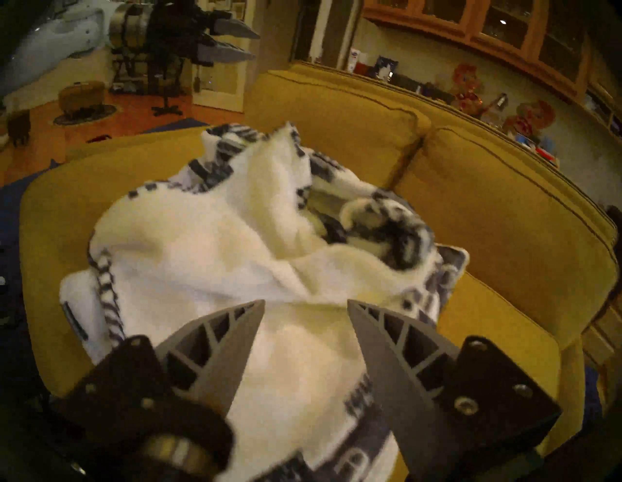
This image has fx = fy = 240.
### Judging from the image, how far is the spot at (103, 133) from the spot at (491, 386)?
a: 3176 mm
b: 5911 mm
a

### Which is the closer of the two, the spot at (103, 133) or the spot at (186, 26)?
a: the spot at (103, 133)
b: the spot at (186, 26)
b

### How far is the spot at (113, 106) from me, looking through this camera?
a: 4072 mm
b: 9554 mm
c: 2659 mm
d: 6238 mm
c

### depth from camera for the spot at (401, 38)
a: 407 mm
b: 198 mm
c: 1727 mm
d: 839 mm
c

